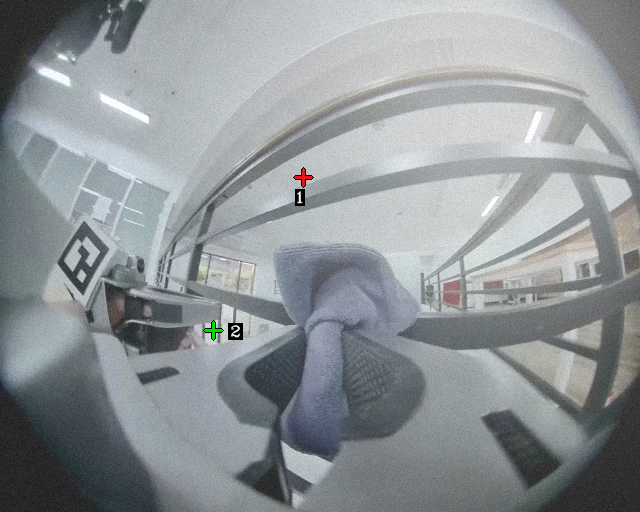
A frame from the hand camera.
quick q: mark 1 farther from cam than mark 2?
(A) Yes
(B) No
B
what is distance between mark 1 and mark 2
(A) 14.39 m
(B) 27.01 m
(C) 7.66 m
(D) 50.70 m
C
